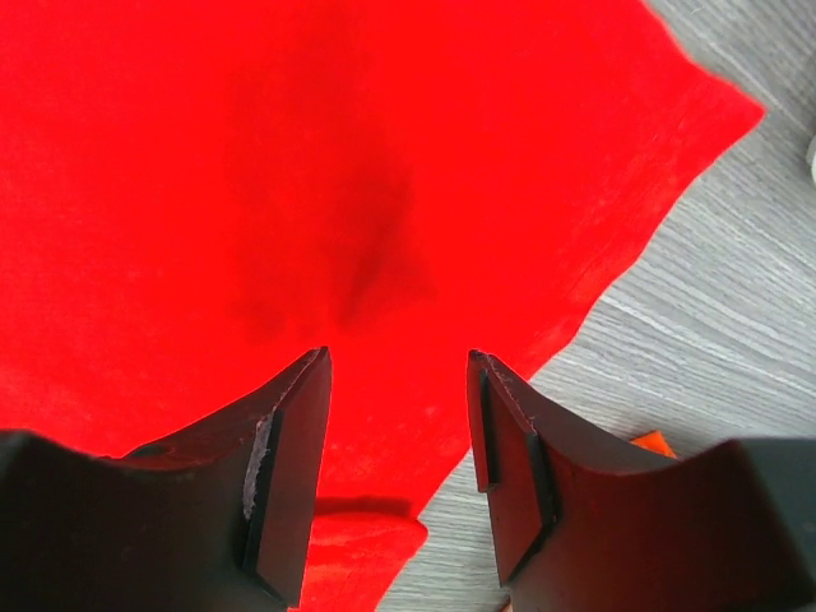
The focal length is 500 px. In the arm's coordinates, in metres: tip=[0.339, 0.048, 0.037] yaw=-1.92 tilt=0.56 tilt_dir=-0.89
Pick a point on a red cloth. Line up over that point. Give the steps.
Red cloth: pixel (400, 184)
Spot straight below the gripper: (380, 332)
Error right in the image ~ 0.007 m
Error up in the image ~ 0.049 m
Image right, in the arm's axes = (cos(yaw), sin(yaw)) = (cos(-1.92), sin(-1.92)) = (-0.342, -0.940)
Image up, in the arm's axes = (-sin(yaw), cos(yaw)) = (0.940, -0.342)
Move = error right * image right + error up * image up = 0.007 * (-0.342, -0.940) + 0.049 * (0.940, -0.342) = (0.044, -0.023) m
Target = tip + move = (0.339, 0.048) + (0.044, -0.023) = (0.383, 0.025) m
Length of the move = sqrt(0.044**2 + (-0.023)**2) = 0.050 m
Lined up before the move (within 0.02 m)? 0.050 >= 0.02, so no
